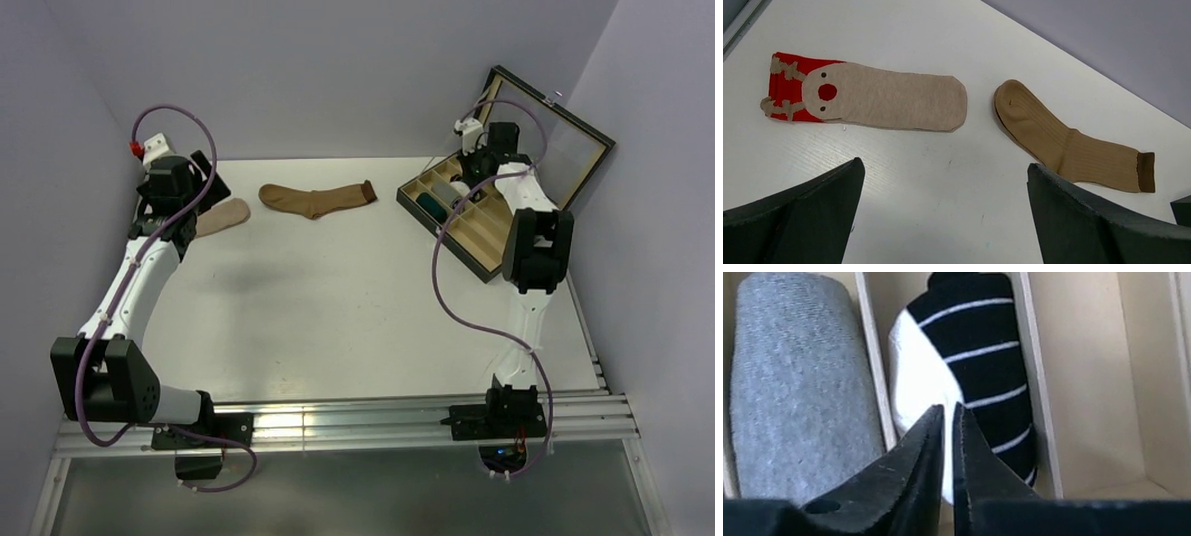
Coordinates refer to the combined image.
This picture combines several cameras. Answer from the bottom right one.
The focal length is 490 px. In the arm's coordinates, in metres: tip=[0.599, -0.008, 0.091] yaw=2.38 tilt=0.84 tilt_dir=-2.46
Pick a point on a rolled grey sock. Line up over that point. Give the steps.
Rolled grey sock: at (796, 385)
Spot straight below the gripper: (942, 407)
Offset right in the picture ≈ -0.049 m
Offset up in the picture ≈ 0.009 m
Picture right, in the arm's axes = (cos(yaw), sin(yaw)) = (cos(2.38), sin(2.38)) = (-0.724, 0.690)
Picture up, in the arm's axes = (-sin(yaw), cos(yaw)) = (-0.690, -0.724)
Move = offset right × picture right + offset up × picture up = -0.049 × (-0.724, 0.690) + 0.009 × (-0.690, -0.724) = (0.029, -0.040) m
Goal = tip + move = (0.599, -0.008) + (0.029, -0.040) = (0.628, -0.048) m
Distance to move = √(0.029² + (-0.040)²) = 0.049 m
Already lined up (within 0.02 m)? 0.049 ≥ 0.02, so no
